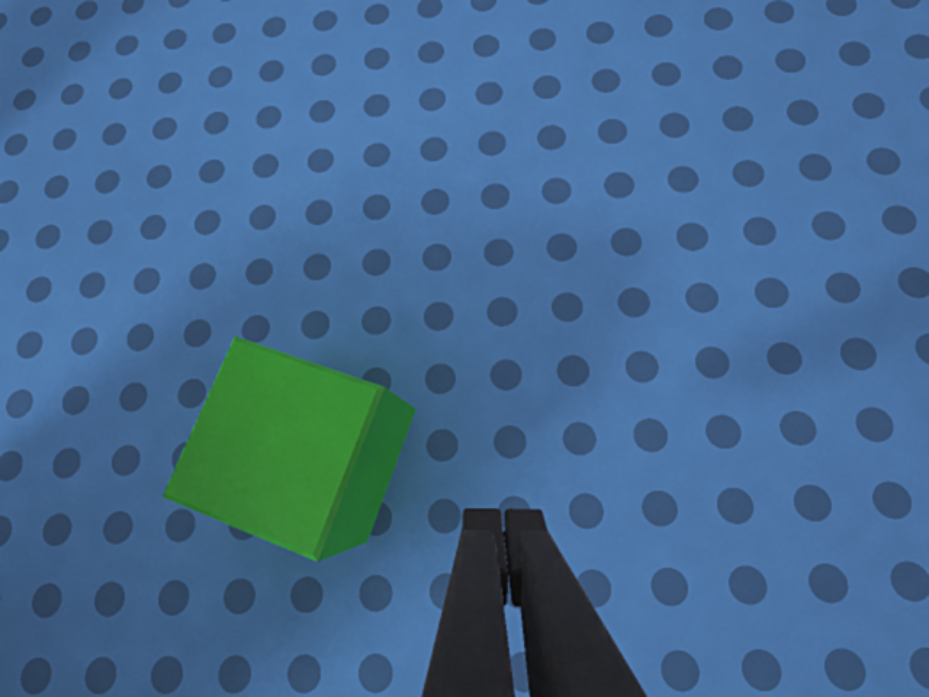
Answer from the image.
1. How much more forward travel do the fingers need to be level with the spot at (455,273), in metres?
0.058 metres.
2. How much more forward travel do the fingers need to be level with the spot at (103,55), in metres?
0.105 metres.
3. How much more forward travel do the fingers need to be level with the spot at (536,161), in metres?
0.070 metres.
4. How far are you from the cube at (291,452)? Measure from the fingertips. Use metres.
0.046 metres.
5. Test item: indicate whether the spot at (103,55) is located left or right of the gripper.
Left.
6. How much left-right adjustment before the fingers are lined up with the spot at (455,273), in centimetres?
1.1 centimetres left.
